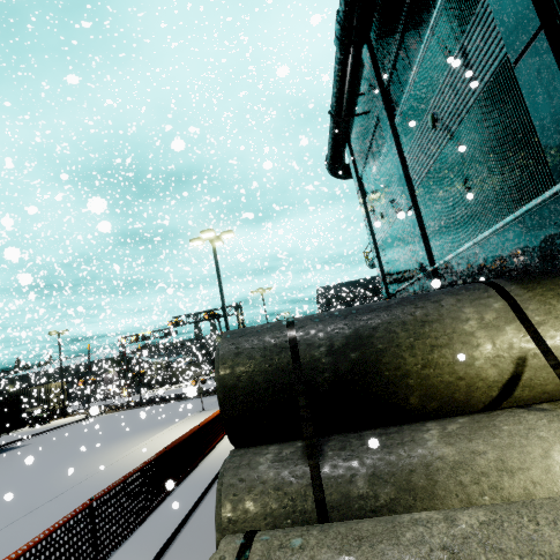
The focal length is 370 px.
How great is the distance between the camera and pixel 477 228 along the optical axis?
408 inches

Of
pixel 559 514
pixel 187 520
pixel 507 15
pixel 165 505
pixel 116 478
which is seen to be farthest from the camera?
pixel 116 478

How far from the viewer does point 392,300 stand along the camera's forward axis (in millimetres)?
6168

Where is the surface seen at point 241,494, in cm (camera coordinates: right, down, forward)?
(-48, 260, 443)

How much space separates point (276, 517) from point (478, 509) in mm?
2299

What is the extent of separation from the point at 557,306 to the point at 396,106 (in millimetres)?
11710

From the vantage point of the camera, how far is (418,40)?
11.7 m

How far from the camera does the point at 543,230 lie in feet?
25.7

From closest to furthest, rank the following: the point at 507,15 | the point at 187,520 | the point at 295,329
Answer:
the point at 295,329, the point at 507,15, the point at 187,520

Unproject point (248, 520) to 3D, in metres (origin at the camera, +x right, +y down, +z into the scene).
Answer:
(-0.38, 2.77, 4.23)

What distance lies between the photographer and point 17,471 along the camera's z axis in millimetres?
16479

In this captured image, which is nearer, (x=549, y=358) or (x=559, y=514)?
(x=559, y=514)

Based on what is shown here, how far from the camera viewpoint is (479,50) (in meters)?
8.59

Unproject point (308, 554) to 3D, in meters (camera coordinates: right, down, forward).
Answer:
(0.19, 1.90, 2.58)

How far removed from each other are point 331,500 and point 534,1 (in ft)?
27.1

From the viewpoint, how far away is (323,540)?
8.76 ft

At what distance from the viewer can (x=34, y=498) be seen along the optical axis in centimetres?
1178

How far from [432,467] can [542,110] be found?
6296 mm

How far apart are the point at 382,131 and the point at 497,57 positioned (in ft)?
30.4

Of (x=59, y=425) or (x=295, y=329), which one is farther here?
(x=59, y=425)

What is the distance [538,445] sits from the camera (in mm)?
4376

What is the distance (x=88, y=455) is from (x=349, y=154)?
22437 millimetres

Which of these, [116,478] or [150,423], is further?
[150,423]
